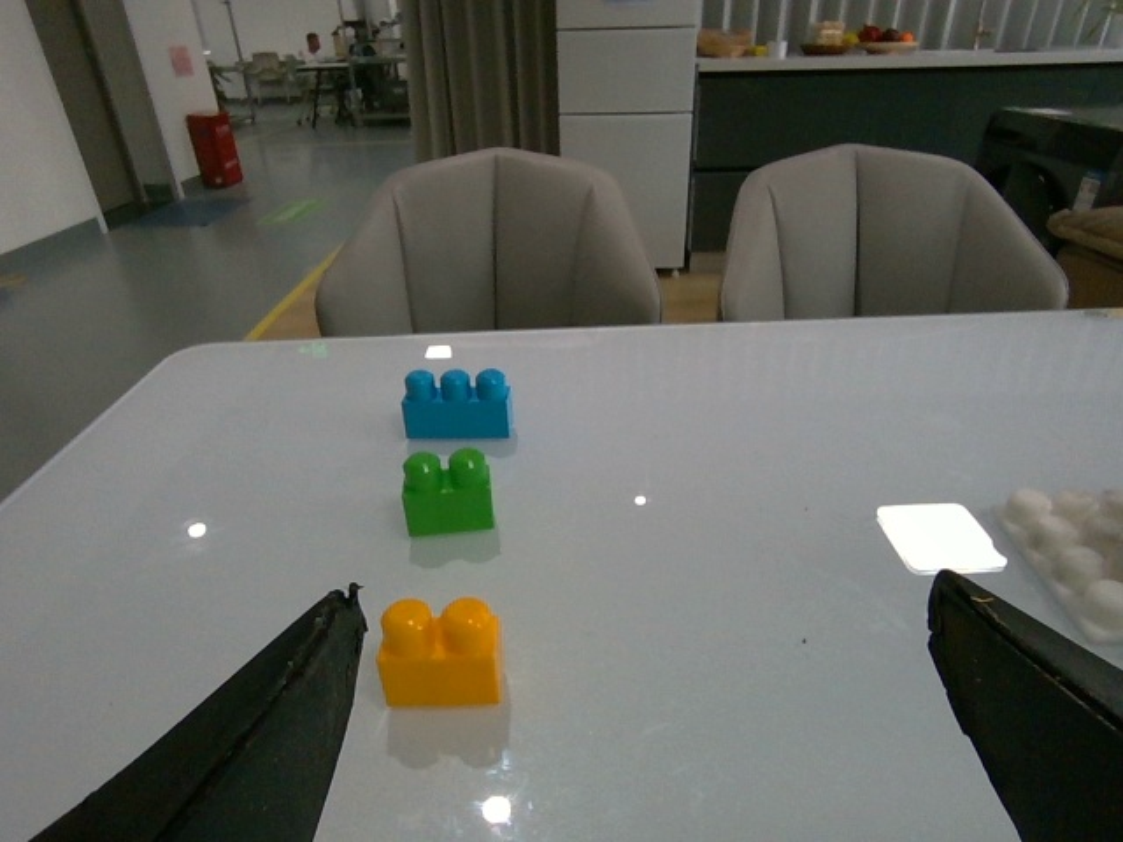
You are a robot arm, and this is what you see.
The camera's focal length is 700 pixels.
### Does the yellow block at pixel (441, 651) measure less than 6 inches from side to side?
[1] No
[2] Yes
[2]

